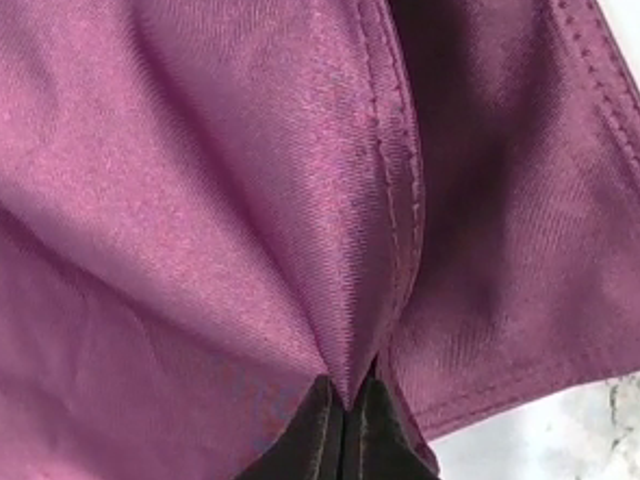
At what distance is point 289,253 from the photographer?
0.543ft

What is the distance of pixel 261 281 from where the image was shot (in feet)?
0.582

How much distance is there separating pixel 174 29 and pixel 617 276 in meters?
0.102

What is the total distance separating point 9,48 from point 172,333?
0.072m

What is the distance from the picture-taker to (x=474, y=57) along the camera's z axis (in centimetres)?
16.5

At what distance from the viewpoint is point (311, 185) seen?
0.152 m

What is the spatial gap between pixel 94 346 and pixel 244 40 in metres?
0.103

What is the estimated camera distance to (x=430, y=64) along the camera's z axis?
0.552ft

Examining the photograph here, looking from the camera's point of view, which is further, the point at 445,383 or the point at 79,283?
the point at 79,283

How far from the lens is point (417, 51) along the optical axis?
0.168 m

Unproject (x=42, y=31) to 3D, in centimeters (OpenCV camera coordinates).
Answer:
(-5.7, -4.3, 18.4)

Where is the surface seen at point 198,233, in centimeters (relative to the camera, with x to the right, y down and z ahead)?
(-2.5, -0.1, 18.2)

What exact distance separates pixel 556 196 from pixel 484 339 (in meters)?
0.037

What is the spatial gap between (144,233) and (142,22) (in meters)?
0.044

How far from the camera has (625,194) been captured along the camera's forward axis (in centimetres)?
16.7

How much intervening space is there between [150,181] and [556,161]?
84 mm

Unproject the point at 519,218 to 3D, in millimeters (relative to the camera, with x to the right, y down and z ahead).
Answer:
(42, -4, 175)

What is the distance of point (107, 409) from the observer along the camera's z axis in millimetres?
230

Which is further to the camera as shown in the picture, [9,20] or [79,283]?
[79,283]

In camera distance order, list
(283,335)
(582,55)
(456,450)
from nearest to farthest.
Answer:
(582,55), (283,335), (456,450)

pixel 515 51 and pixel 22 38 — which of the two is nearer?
pixel 515 51

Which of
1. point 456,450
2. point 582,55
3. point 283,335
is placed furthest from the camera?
point 456,450

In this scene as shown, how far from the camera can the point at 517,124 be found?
0.552 feet
